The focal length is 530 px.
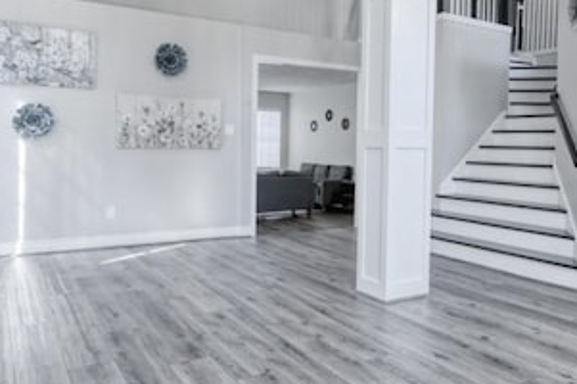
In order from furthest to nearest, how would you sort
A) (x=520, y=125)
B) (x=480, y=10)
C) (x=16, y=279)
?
(x=480, y=10) → (x=520, y=125) → (x=16, y=279)

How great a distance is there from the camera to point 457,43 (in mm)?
6040

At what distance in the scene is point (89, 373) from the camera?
111 inches

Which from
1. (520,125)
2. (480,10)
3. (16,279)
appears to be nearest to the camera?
(16,279)

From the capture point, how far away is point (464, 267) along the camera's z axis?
4.94 metres

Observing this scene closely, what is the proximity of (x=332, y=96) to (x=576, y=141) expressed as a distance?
268 inches

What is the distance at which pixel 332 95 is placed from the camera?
35.4 feet

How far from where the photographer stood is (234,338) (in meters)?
3.25

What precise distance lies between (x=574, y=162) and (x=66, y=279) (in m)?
4.42

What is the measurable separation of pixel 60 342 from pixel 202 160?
3535 millimetres

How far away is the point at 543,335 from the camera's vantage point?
10.6ft

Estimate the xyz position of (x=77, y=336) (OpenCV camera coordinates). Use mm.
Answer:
(-1245, 854, 3335)

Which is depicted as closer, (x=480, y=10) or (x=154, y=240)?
(x=154, y=240)

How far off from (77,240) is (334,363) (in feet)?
13.0

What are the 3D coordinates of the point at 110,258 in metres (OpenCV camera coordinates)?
(-1.76, 0.65, 5.52)

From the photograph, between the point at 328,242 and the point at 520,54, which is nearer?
the point at 328,242

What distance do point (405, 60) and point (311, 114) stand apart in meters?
7.82

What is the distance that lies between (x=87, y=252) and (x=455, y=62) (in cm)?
461

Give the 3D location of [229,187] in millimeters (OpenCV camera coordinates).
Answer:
(-716, -76, 6694)

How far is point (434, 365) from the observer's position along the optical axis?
9.25 ft

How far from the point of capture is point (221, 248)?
5.99 meters

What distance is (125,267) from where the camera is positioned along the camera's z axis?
5.10 metres

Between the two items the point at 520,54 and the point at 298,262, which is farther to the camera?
the point at 520,54
